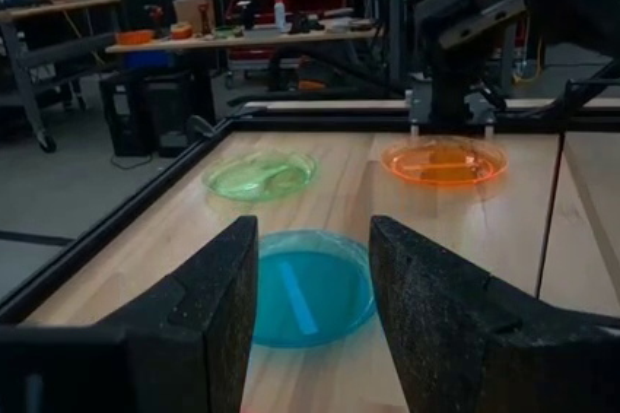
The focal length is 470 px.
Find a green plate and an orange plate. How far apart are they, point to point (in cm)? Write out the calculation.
Green plate: pixel (257, 177), depth ≈ 64.4 cm
Orange plate: pixel (439, 161), depth ≈ 63.7 cm
Difference in the image plane ≈ 24.7 cm
Depth difference = 64.4 - 63.7 = 0.7 cm
Total distance = √(difference in the image plane² + depth difference²) = √(24.7² + 0.7²) = 24.7 cm
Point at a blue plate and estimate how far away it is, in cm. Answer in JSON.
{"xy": [315, 305], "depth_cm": 39.1}
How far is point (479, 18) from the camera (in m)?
0.276
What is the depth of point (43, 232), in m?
2.475
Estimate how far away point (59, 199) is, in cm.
285.2
